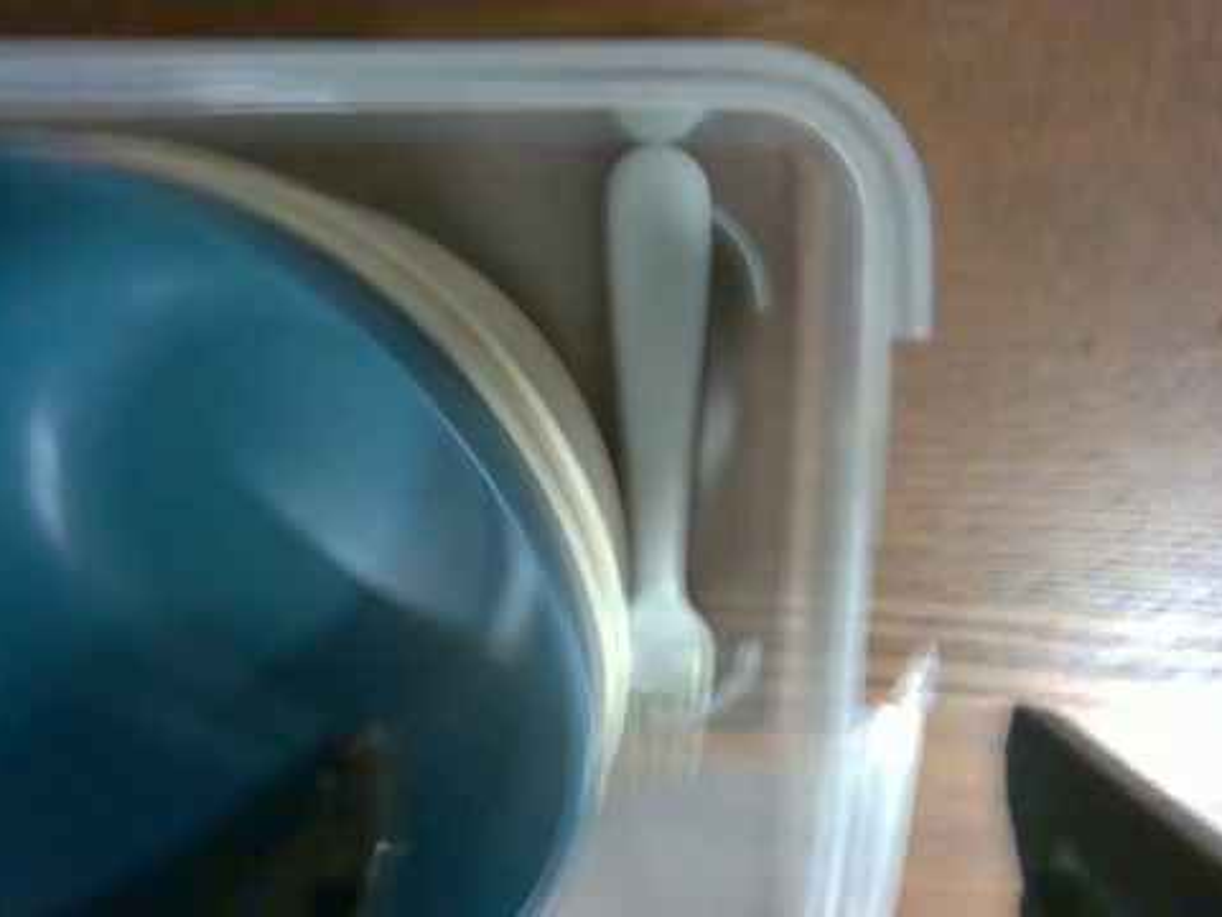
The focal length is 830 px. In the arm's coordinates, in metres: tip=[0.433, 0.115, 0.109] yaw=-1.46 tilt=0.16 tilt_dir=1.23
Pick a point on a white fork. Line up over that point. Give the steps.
White fork: pixel (658, 182)
Where the gripper would land: (745, 433)
Gap right in the image ≈ -0.021 m
Gap up in the image ≈ 0.059 m
Image right, in the arm's axes = (cos(yaw), sin(yaw)) = (cos(-1.46), sin(-1.46)) = (0.111, -0.994)
Image up, in the arm's axes = (-sin(yaw), cos(yaw)) = (0.994, 0.111)
Move = gap right · image right + gap up · image up = -0.021 · (0.111, -0.994) + 0.059 · (0.994, 0.111) = (0.056, 0.027) m
New position = tip + move = (0.433, 0.115) + (0.056, 0.027) = (0.489, 0.142) m
Distance to move = √(0.056² + 0.027²) = 0.062 m
Lined up before moving (within 0.02 m)? 0.062 ≥ 0.02, so no
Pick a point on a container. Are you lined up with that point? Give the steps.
Container: pixel (464, 136)
Where the gripper would land: (745, 433)
Gap right in the image ≈ -0.065 m
Gap up in the image ≈ 0.069 m
Image right, in the arm's axes = (cos(yaw), sin(yaw)) = (cos(-1.46), sin(-1.46)) = (0.111, -0.994)
Image up, in the arm's axes = (-sin(yaw), cos(yaw)) = (0.994, 0.111)
Move = gap right · image right + gap up · image up = -0.065 · (0.111, -0.994) + 0.069 · (0.994, 0.111) = (0.061, 0.072) m
New position = tip + move = (0.433, 0.115) + (0.061, 0.072) = (0.494, 0.187) m
Distance to move = √(0.061² + 0.072²) = 0.094 m
Lined up (within 0.02 m)? 0.094 ≥ 0.02, so no
